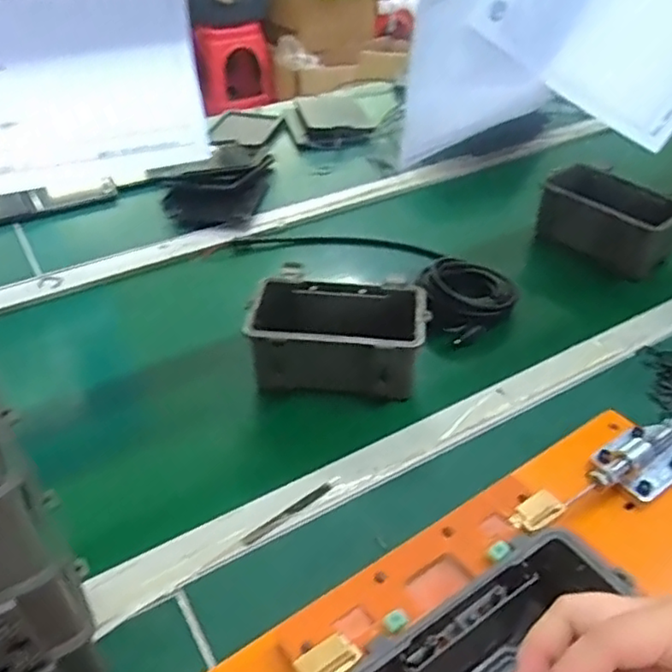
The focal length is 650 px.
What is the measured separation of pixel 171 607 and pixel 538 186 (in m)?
0.671

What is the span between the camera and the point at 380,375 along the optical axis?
24.84 inches

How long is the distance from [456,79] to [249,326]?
31.5cm

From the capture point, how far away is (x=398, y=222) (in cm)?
103.1

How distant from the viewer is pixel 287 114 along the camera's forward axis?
1172mm

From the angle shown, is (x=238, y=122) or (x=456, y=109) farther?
(x=238, y=122)

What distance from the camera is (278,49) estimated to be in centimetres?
260.8

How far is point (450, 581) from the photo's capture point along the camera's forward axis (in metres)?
0.400

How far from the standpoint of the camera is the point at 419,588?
1.301 feet

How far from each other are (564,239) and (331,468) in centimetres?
49.5

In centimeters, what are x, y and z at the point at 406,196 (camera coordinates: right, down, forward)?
(10.8, -21.5, 99.6)

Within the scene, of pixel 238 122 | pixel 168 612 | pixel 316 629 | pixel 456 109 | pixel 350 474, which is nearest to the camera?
pixel 316 629

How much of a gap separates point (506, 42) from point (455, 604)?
349 millimetres

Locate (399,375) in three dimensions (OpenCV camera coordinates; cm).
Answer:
(6.2, 3.9, 63.0)

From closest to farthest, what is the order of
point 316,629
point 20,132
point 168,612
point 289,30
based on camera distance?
point 20,132 < point 316,629 < point 168,612 < point 289,30

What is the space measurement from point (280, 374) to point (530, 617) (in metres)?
0.326

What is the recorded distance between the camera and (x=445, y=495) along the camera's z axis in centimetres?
70.0

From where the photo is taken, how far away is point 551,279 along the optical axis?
1.007 m

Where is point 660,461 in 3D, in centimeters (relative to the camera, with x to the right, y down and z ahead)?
(24.4, 9.4, 48.6)

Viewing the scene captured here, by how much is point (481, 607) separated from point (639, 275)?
62.5cm

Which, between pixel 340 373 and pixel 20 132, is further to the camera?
pixel 340 373

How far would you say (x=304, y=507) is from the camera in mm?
551

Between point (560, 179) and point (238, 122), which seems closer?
point (560, 179)
